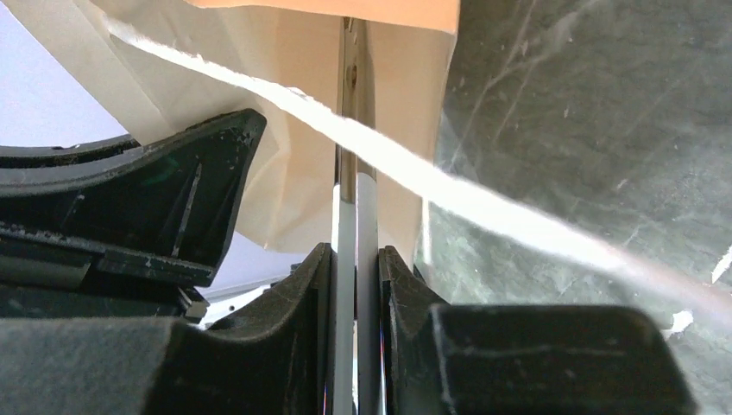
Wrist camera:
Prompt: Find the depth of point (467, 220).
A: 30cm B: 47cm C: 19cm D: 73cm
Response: A

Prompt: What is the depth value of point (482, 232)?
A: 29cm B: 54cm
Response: A

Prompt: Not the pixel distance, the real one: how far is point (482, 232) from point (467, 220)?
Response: 2cm

